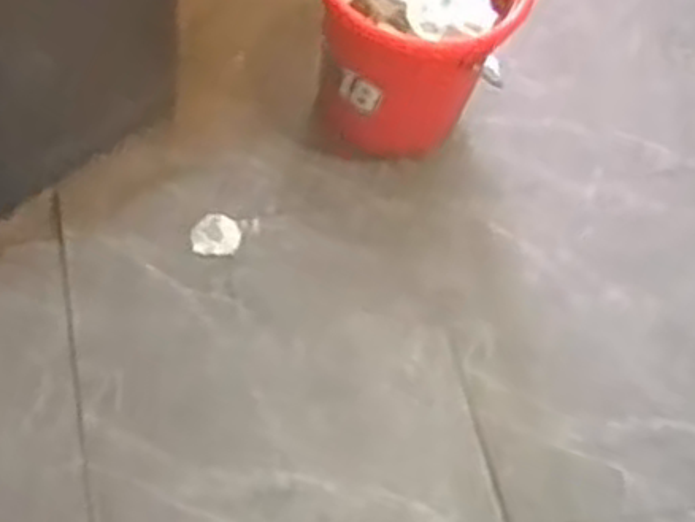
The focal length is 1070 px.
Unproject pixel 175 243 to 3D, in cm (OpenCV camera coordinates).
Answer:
(-28.6, -2.9, 175.1)

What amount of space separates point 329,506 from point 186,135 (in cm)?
68.2

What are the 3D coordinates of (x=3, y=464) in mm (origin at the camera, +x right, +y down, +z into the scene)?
(-505, 299, 1522)

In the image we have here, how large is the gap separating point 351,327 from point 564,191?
480 millimetres

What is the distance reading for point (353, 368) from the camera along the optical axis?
1.668 meters

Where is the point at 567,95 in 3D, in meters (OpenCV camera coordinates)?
(0.400, -0.304, 2.034)

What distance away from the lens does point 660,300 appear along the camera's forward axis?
1.842m

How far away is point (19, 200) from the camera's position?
1.739 metres

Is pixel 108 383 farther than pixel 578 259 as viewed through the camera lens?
No

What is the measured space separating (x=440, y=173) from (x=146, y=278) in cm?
53.0

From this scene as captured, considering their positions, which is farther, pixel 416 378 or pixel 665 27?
pixel 665 27

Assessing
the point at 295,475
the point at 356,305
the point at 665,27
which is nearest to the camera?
the point at 295,475

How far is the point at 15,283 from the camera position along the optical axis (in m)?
1.673

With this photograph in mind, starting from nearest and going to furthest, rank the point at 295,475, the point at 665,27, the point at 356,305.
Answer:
the point at 295,475 < the point at 356,305 < the point at 665,27

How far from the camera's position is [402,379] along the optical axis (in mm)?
1671

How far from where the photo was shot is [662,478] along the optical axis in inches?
63.39

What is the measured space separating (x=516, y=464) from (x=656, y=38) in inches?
37.46

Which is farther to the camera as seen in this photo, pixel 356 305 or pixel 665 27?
pixel 665 27

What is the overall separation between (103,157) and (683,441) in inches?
40.01

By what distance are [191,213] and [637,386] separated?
784mm

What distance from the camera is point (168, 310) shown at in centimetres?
168.6

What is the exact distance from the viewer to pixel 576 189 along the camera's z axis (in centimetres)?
192.6

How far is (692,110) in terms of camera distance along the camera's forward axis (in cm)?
205.5
